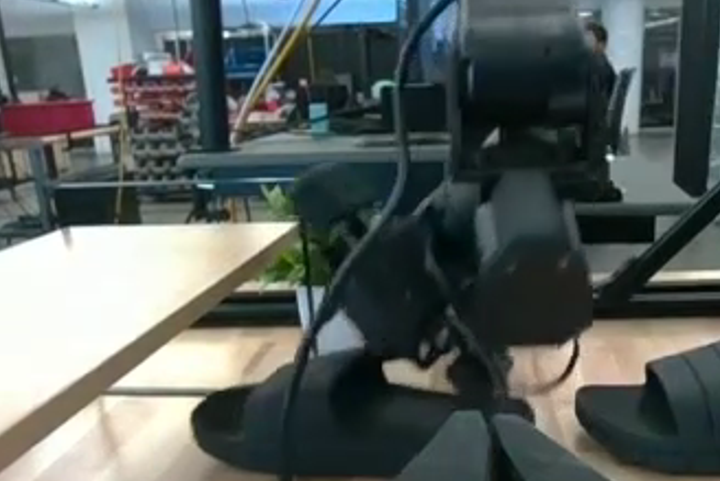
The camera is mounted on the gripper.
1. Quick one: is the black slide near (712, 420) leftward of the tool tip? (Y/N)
N
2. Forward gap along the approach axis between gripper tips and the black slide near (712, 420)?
The approach-axis offset between the TCP and the black slide near (712, 420) is 13.0 inches.
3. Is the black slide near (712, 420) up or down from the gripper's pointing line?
To aim directly at the black slide near (712, 420), the end effector must shift, in its own frame, down.
